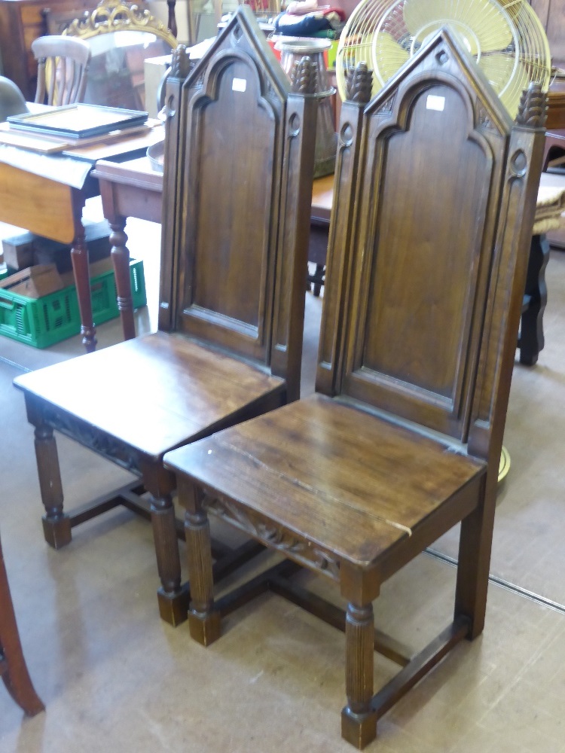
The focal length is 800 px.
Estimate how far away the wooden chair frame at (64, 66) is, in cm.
339.5
